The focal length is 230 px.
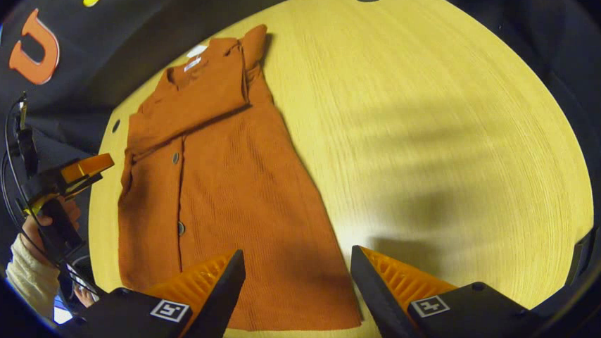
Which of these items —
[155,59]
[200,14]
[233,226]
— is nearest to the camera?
[233,226]

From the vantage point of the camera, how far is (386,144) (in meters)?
0.213

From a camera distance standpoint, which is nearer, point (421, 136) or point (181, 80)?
point (421, 136)

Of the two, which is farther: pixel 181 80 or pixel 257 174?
pixel 181 80

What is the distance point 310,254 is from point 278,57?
0.329 m

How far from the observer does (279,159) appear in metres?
0.251

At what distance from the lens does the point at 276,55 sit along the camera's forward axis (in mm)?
333

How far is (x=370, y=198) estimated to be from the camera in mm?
203

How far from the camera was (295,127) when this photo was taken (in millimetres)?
264

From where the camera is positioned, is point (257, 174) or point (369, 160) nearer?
point (369, 160)

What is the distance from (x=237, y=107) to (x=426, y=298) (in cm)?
31.0

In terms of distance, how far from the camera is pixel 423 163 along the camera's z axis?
192 millimetres

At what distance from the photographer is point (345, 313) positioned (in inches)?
6.66

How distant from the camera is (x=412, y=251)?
171 mm

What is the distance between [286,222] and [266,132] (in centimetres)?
12.4

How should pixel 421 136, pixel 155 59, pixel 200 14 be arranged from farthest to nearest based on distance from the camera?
pixel 155 59, pixel 200 14, pixel 421 136

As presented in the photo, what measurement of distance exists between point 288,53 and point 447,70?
0.243 meters

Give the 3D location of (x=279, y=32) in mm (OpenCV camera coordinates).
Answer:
(-41, -298, 362)

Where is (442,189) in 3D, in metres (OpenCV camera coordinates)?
(0.129, 0.022, 0.177)

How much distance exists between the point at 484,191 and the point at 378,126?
0.133m

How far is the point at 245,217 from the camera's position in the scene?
244mm

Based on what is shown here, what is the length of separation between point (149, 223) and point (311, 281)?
29.3 centimetres

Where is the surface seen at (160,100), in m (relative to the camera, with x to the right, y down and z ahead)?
(-0.326, -0.178, 0.431)
